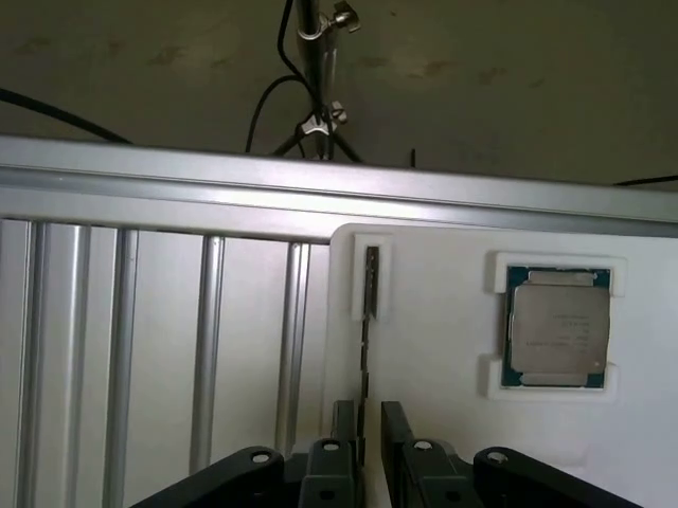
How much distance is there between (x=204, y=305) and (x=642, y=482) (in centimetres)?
22.0

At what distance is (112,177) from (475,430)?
0.20 m

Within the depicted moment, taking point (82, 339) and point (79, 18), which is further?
point (79, 18)

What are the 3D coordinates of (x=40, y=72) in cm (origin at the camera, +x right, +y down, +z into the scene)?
(-73.0, -45.8, 101.2)

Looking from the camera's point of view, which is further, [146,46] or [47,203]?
[146,46]

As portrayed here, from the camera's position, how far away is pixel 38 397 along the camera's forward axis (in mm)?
192

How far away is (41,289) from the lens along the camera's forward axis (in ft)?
0.63

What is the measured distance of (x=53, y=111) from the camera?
0.31 m

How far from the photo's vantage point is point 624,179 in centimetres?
105.8

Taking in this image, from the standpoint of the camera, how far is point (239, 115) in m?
1.03

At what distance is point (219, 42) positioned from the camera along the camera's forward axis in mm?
1028

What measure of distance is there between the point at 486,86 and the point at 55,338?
110.3cm

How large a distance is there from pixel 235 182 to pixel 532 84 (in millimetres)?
1097

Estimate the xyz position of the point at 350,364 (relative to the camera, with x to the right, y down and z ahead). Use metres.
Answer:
(0.005, 0.047, 0.186)

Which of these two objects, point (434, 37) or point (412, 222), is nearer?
point (412, 222)

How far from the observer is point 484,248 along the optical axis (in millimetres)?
187

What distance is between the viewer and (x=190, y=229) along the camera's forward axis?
191mm

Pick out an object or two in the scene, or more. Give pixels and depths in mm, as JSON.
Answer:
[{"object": "ram", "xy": [367, 318], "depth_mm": 166}, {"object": "processor", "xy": [558, 334], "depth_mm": 175}]
